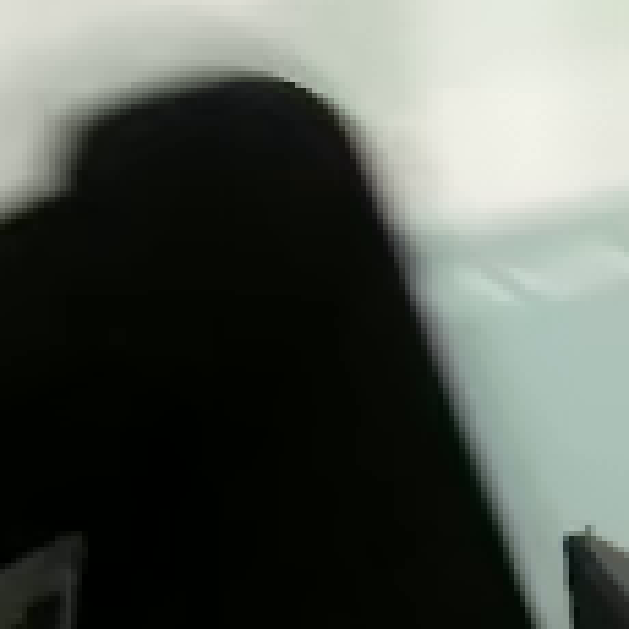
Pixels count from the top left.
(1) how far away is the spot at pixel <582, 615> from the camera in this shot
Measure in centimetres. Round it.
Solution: 19 centimetres
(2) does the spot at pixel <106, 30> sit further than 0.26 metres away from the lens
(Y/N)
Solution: Y
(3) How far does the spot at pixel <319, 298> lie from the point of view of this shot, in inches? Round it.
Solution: 13 inches
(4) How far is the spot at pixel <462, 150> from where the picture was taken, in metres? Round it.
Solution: 0.34 metres
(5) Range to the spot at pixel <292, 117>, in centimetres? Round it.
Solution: 34 centimetres
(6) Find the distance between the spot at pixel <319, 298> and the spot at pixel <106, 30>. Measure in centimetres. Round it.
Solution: 10 centimetres
